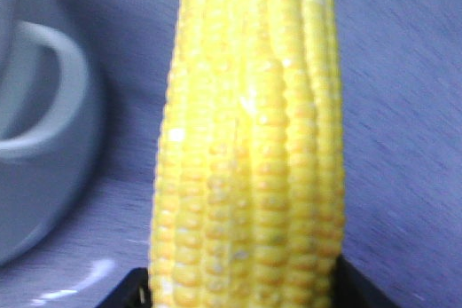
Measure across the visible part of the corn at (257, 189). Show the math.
Real span ≈ 4.6 cm
Opposite edges: (155, 189), (343, 189)
Span in the image = 343 - 155 = 188 px
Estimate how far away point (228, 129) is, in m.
0.097
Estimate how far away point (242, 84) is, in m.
0.097
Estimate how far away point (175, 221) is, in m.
0.096
